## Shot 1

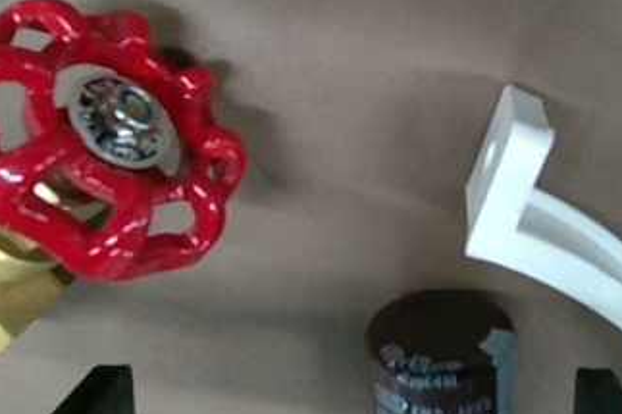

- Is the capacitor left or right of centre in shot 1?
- right
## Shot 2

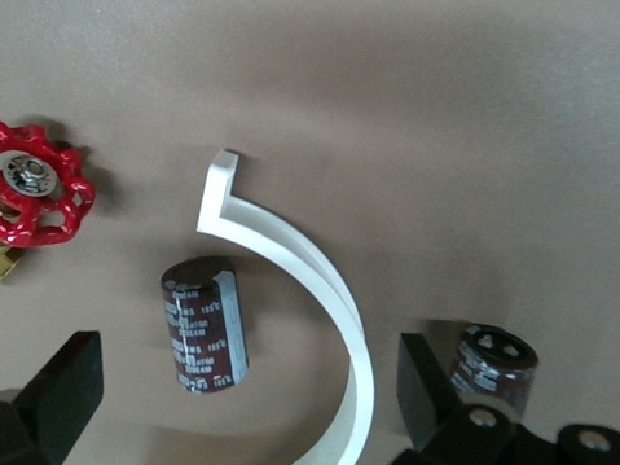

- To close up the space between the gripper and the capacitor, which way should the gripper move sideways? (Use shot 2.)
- left
